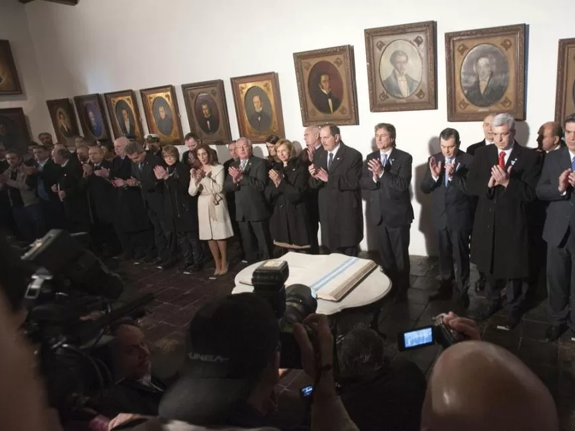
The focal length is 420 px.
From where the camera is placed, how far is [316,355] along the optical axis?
1501mm

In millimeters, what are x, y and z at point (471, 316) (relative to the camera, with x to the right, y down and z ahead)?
(1932, 1060, 4426)

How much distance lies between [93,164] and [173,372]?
4509 mm

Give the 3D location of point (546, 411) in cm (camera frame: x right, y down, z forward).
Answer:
(64, 49, 105)

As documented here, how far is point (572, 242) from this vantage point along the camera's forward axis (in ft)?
12.0

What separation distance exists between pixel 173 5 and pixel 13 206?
15.8 ft

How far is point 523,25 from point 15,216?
348 inches

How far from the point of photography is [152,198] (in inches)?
263

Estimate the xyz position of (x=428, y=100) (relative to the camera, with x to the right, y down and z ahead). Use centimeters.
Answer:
(188, -153, 563)

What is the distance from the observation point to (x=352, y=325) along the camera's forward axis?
13.7ft

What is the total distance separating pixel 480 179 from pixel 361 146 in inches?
97.4

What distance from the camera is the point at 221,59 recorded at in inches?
290

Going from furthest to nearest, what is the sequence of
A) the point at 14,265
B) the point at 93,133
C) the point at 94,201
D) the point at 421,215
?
the point at 93,133
the point at 94,201
the point at 421,215
the point at 14,265

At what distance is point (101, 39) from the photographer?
8.91 m

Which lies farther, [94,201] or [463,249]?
[94,201]

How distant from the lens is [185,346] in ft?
4.31

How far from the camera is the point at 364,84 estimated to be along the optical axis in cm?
613

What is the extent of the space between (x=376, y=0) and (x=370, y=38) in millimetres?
473

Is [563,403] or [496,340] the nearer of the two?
[563,403]

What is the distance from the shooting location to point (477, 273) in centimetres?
542

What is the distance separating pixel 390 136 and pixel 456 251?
4.85ft

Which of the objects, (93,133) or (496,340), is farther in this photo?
(93,133)

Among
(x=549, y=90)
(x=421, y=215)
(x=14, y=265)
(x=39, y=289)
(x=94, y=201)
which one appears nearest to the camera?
(x=14, y=265)
